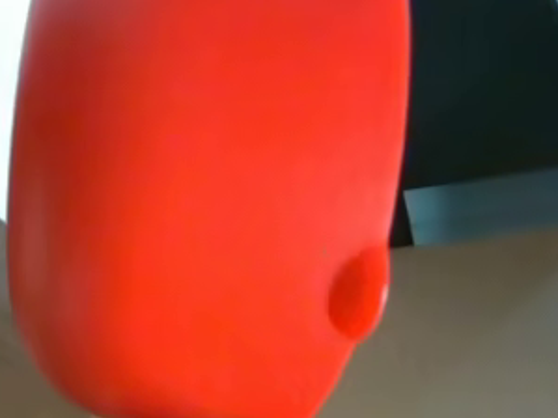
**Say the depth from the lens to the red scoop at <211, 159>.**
approx. 74 millimeters

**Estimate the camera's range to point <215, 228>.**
approx. 75 millimeters

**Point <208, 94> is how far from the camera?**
approx. 73 millimeters

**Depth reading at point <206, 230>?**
approx. 74 millimeters

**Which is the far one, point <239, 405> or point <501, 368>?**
point <501, 368>

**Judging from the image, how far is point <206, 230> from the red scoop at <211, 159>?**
approx. 9 millimeters

